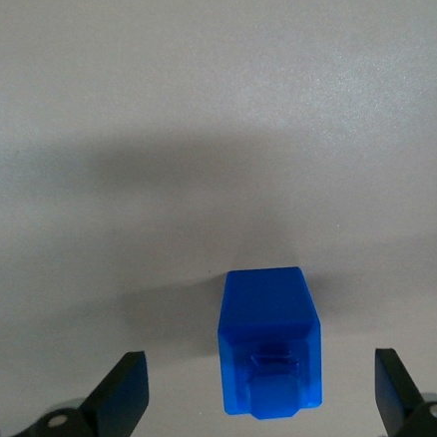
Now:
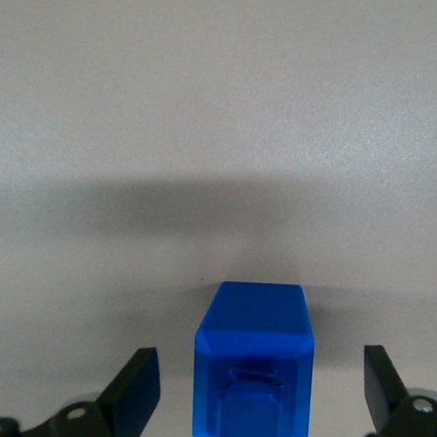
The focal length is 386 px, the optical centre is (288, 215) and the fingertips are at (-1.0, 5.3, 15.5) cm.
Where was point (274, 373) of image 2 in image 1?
[290, 354]
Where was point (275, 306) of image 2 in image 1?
[281, 292]
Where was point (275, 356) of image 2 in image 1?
[289, 340]
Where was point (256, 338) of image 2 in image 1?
[271, 327]
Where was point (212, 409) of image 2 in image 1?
[240, 388]
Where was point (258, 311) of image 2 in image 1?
[267, 300]
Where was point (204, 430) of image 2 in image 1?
[235, 407]
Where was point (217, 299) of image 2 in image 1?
[227, 294]
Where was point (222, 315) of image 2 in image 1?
[236, 310]
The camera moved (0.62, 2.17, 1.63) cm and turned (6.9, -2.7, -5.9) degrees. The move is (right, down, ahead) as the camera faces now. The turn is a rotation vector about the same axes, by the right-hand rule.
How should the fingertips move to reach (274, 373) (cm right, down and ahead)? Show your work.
In image 1: (290, 354)
Lens distortion: small
Corrected for the turn = (290, 354) rotated by (-6.9, 2.7, 5.9) degrees = (291, 410)
Shift in y = 410 - 373 = 37 px
Pixels from centre = 410 - 215 = 195 px
Depth = (focal length * move down - pixels from centre * move ahead) / shift = (386 * 2.17 - 195 * 1.63) / 37 = (837.62 - 317.85) / 37 = 519.77 / 37 = 14.0 cm
Right of the camera = (x - centre x) * depth / focal length = (274 - 288) * 14.0 / 386 = -0.5 cm
Down from the camera = (y - centre y) * depth / focal length = (373 - 215) * 14.0 / 386 = 5.7 cm
Offset = (right, down, depth) - fingertips = (-0.5, 5.7, 14.0) - (-1.0, 5.3, 15.5) = (0.5, 0.4, -1.5) cm
Between the fingers? yes
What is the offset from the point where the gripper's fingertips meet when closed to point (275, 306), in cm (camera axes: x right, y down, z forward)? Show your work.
In image 1: (281, 292)
Lens distortion: small
Corrected for the turn = (281, 292) rotated by (-6.9, 2.7, 5.9) degrees = (289, 341)
Shift in y = 341 - 306 = 35 px
Pixels from centre = 341 - 215 = 126 px
Depth = (focal length * move down - pixels from centre * move ahead) / shift = (386 * 2.17 - 126 * 1.63) / 35 = (837.62 - 205.38) / 35 = 632.24 / 35 = 18.1 cm
Right of the camera = (x - centre x) * depth / focal length = (275 - 288) * 18.1 / 386 = -0.6 cm
Down from the camera = (y - centre y) * depth / focal length = (306 - 215) * 18.1 / 386 = 4.3 cm
Offset = (right, down, depth) - fingertips = (-0.6, 4.3, 18.1) - (-1.0, 5.3, 15.5) = (0.4, -1.0, 2.6) cm
Between the fingers? no
